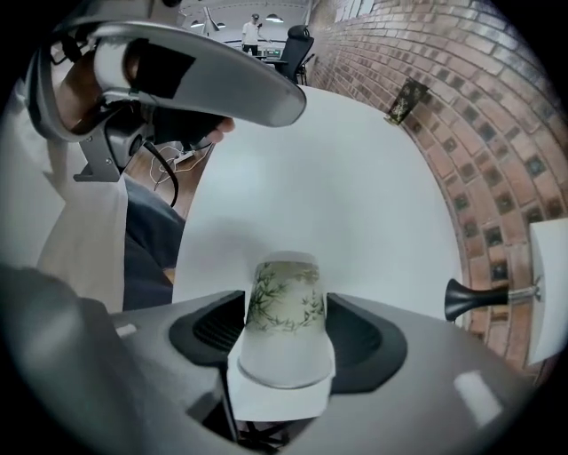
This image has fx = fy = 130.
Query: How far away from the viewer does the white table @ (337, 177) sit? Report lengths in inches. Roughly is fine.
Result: 8 inches
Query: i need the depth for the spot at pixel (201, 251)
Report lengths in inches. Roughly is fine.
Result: 6 inches
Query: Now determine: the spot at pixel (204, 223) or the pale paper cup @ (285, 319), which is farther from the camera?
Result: The spot at pixel (204, 223)
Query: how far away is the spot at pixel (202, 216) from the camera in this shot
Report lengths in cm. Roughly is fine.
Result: 17 centimetres
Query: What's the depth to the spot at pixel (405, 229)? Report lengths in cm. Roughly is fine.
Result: 20 centimetres
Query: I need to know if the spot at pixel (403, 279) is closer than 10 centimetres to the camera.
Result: Nope
